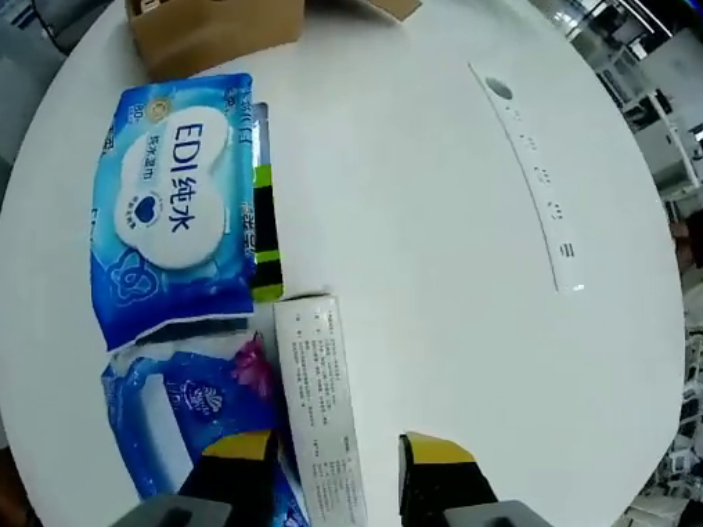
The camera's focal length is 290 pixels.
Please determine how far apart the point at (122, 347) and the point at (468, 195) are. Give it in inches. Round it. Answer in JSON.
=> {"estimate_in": 10}
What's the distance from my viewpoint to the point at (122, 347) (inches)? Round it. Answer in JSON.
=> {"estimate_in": 5}
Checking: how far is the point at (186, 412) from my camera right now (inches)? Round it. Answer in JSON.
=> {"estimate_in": 4}
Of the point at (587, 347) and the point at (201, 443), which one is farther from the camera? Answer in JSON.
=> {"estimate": "point at (587, 347)"}
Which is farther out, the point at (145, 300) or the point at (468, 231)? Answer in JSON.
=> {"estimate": "point at (468, 231)"}
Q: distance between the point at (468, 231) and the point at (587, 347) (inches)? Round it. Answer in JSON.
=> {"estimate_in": 7}
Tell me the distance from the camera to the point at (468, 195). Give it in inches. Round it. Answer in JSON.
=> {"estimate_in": 9}
